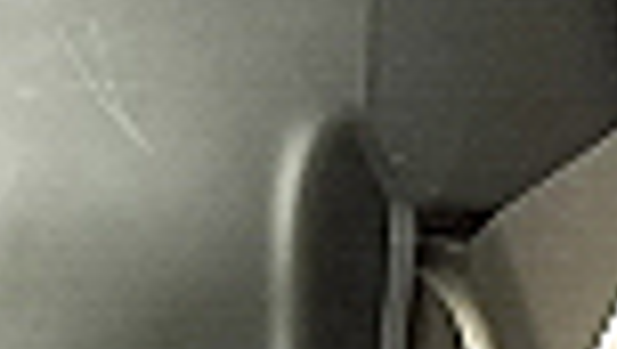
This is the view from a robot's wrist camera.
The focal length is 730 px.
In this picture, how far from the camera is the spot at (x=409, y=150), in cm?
It's roughly 38 centimetres from the lens.

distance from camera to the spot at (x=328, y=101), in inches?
The depth is 13 inches.

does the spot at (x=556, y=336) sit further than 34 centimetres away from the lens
No.

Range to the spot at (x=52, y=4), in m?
0.29 metres, roughly.

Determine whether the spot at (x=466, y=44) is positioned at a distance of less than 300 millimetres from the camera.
No.

